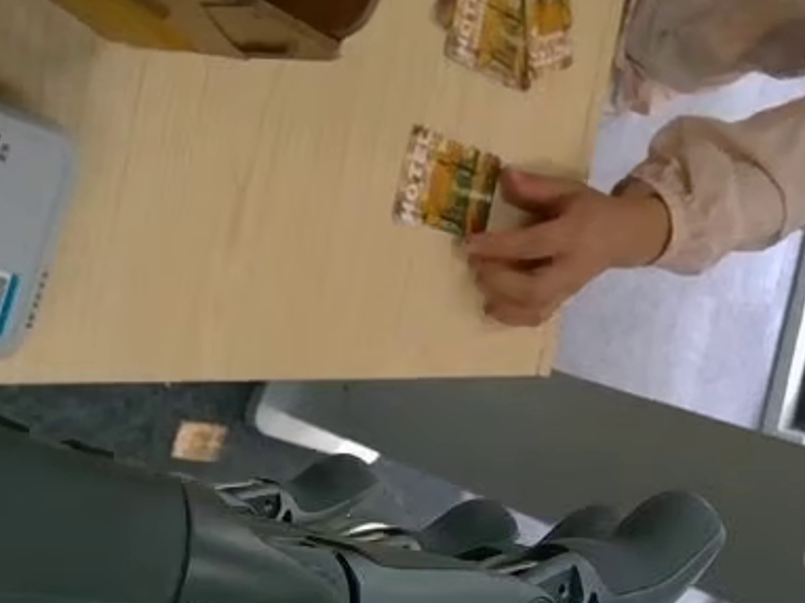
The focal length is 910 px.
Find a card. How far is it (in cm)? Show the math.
Position in the image: (443, 182)
Edges: (438, 231), (465, 145)
Apparent span = sqrt((465 - 438)**2 + (231 - 145)**2) = 90 px
Physical span ~ 5.4 cm
Depth = focal length * physical span / apparent span = 910 * 5.4 / 90 = 54.6 cm
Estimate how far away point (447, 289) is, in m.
0.550
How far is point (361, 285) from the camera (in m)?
0.490
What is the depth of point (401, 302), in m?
0.519
